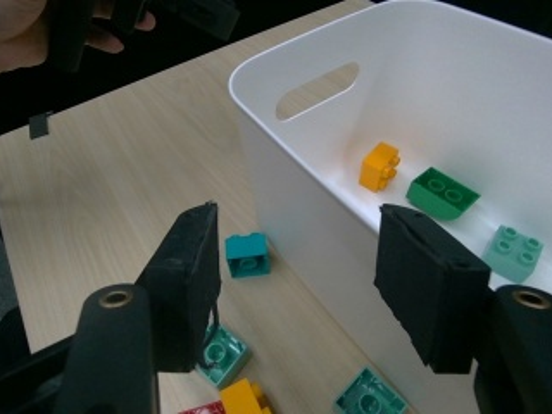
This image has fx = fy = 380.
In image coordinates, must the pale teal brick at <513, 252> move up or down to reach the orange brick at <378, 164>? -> up
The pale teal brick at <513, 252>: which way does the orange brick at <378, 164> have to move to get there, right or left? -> right
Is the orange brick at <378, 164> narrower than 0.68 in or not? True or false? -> false
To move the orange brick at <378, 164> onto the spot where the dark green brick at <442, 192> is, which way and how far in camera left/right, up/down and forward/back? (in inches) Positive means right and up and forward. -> [2.0, -1.0, -0.3]
